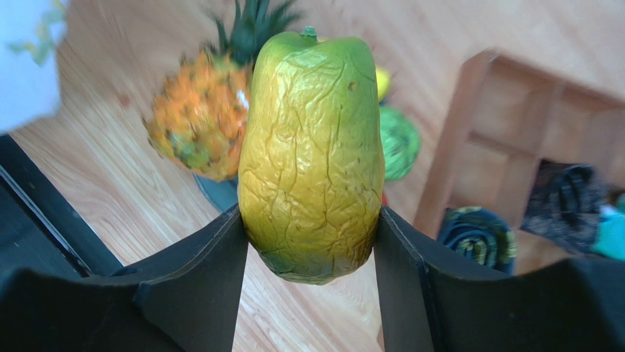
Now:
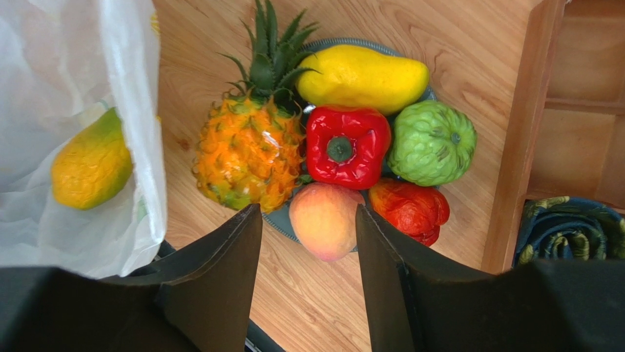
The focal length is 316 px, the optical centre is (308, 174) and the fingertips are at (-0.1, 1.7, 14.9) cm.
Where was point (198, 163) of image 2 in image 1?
[158, 108]
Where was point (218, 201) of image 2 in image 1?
[172, 153]
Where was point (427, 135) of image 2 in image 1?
[386, 131]
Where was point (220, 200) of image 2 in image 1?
[176, 152]
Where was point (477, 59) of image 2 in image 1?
[422, 88]
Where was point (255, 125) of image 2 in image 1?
[232, 85]
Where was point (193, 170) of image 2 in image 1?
[143, 119]
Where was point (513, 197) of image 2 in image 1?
[436, 207]
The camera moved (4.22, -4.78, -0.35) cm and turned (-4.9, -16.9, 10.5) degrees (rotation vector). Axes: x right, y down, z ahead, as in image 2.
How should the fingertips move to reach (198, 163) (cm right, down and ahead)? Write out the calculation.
In image 1: (158, 108)
Lens distortion: small
Corrected for the turn = (158, 108) rotated by (4.9, 16.9, -10.5) degrees = (248, 105)
Disparity in y = 105 - 163 = -58 px
Pixels from centre = 105 - 174 = -69 px
Depth = (focal length * move down - pixels from centre * move ahead) / disparity = (316 * (-4.78) - (-69) * (-0.35)) / (-58) = (-1510.48 - 24.15) / (-58) = -1534.63 / (-58) = 26.5 cm
Right of the camera = (x - centre x) * depth / focal length = (198 - 308) * 26.5 / 316 = -9.2 cm
Down from the camera = (y - centre y) * depth / focal length = (163 - 174) * 26.5 / 316 = -0.9 cm
From the fingertips = (right, down, depth) - fingertips = (-9.2, -0.9, 26.5) - (-0.1, 1.7, 14.9) = (-9.1, -2.6, 11.6) cm
Would the fingertips close on that exact spot? no
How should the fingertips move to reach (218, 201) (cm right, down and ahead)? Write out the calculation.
In image 1: (172, 153)
Lens distortion: small
Corrected for the turn = (172, 153) rotated by (4.9, 16.9, -10.5) degrees = (268, 144)
Disparity in y = 144 - 201 = -57 px
Pixels from centre = 144 - 174 = -30 px
Depth = (focal length * move down - pixels from centre * move ahead) / disparity = (316 * (-4.78) - (-30) * (-0.35)) / (-57) = (-1510.48 - 10.5) / (-57) = -1520.98 / (-57) = 26.7 cm
Right of the camera = (x - centre x) * depth / focal length = (218 - 308) * 26.7 / 316 = -7.6 cm
Down from the camera = (y - centre y) * depth / focal length = (201 - 174) * 26.7 / 316 = 2.3 cm
From the fingertips = (right, down, depth) - fingertips = (-7.6, 2.3, 26.7) - (-0.1, 1.7, 14.9) = (-7.5, 0.6, 11.8) cm
Would the fingertips close on that exact spot? no
